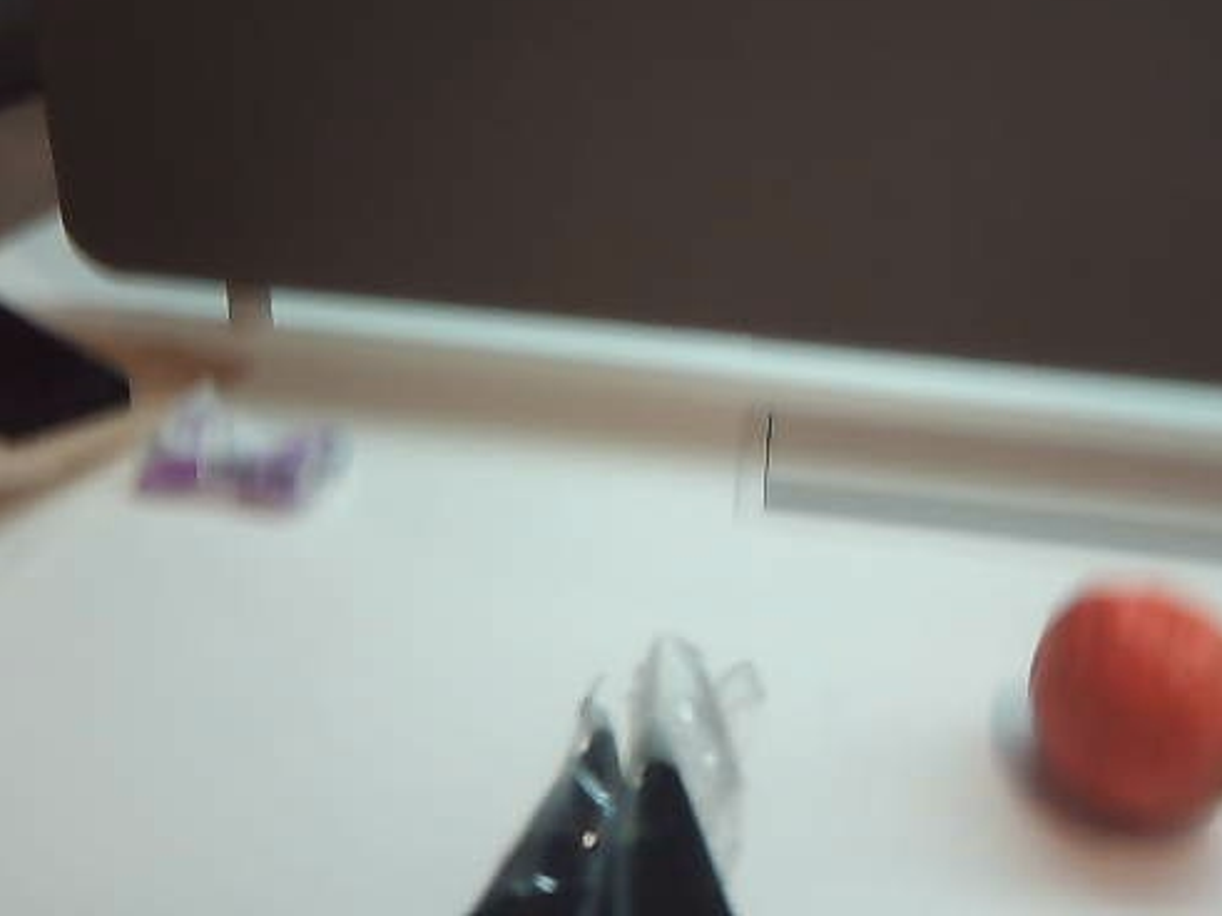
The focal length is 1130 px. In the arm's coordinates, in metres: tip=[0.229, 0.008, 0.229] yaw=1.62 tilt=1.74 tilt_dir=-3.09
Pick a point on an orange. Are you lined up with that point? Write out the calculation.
Orange: pixel (1143, 703)
Spot straight below the gripper: below the picture
Gap right in the picture ≈ 0.148 m
Gap up in the picture ≈ 0.220 m
Picture right, in the arm's axes = (cos(yaw), sin(yaw)) = (cos(1.62), sin(1.62)) = (-0.049, 0.999)
Picture up, in the arm's axes = (-sin(yaw), cos(yaw)) = (-0.999, -0.049)
Move = gap right * picture right + gap up * picture up = 0.148 * (-0.049, 0.999) + 0.220 * (-0.999, -0.049) = (-0.227, 0.137) m
Target = tip + move = (0.229, 0.008) + (-0.227, 0.137) = (0.002, 0.145) m
Length of the move = sqrt((-0.227)^2 + 0.137^2) = 0.265 m
Lined up (within 0.02 m)? 0.265 >= 0.02, so no
